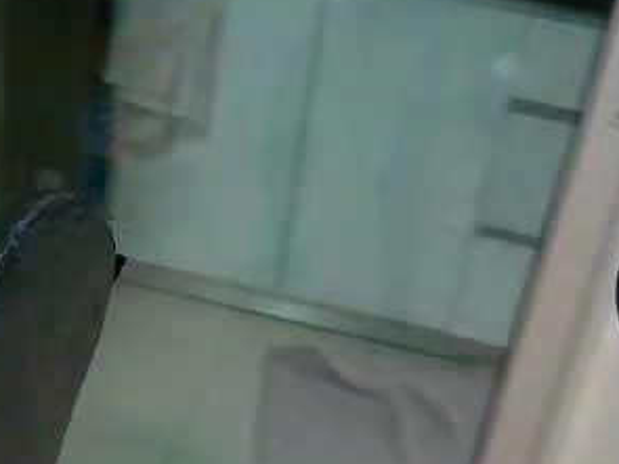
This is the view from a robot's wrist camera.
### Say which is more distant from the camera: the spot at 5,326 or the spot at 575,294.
spot at 575,294

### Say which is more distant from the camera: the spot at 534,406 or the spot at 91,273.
spot at 534,406

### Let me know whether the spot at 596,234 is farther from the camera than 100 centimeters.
No.

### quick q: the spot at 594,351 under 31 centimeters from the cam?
No.

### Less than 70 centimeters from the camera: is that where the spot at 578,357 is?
Yes.

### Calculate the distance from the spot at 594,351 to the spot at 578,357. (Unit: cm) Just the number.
2.8

